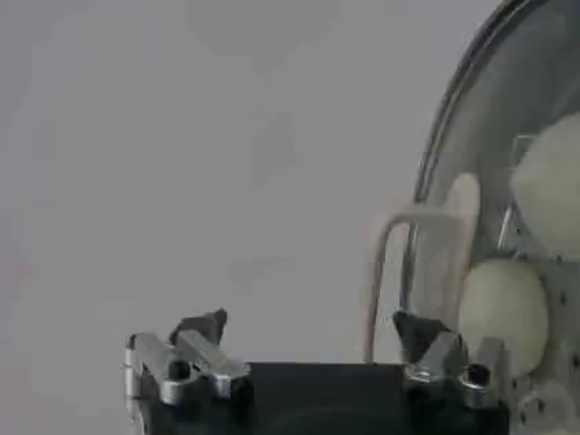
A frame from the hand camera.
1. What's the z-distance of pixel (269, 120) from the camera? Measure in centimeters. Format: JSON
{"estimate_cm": 55.1}
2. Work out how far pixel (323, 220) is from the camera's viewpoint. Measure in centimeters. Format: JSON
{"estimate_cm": 56.0}
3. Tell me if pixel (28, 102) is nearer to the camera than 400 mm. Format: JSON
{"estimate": false}
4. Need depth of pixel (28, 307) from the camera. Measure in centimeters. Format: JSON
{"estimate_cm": 54.1}
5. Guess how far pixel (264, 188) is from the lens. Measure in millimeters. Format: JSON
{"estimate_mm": 553}
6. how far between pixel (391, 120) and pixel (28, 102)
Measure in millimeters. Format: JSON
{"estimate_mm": 431}
